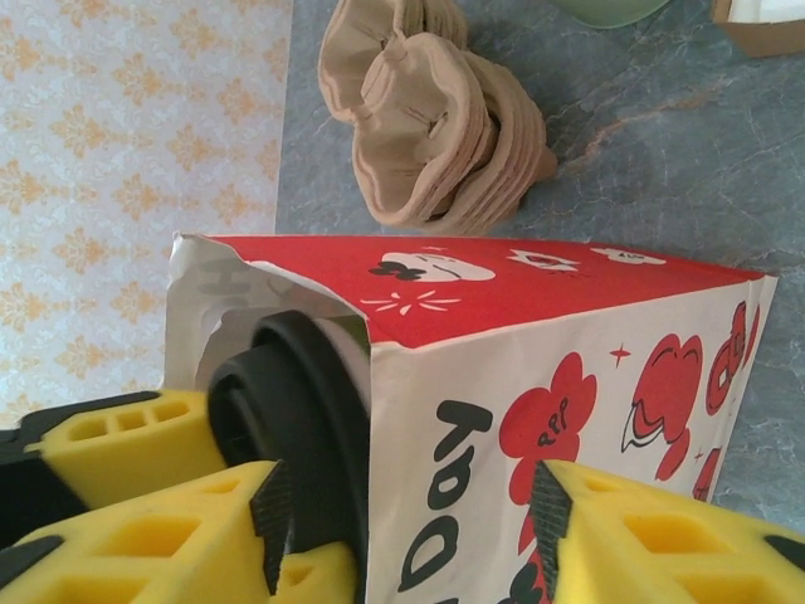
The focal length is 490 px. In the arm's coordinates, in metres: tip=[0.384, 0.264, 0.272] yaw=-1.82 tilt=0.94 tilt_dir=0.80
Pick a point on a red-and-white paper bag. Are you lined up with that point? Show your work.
Red-and-white paper bag: at (521, 352)
Going straight down, the gripper lands at: (777, 354)
Error right in the image ~ -0.003 m
Error up in the image ~ 0.021 m
Image right, in the arm's axes = (cos(yaw), sin(yaw)) = (cos(-1.82), sin(-1.82)) = (-0.247, -0.969)
Image up, in the arm's axes = (-sin(yaw), cos(yaw)) = (0.969, -0.247)
Move = error right * image right + error up * image up = -0.003 * (-0.247, -0.969) + 0.021 * (0.969, -0.247) = (0.021, -0.002) m
New position = tip + move = (0.384, 0.264) + (0.021, -0.002) = (0.405, 0.262) m
Length of the move = sqrt(0.021**2 + (-0.002)**2) = 0.021 m
Lined up (within 0.02 m)? 0.021 >= 0.02, so no
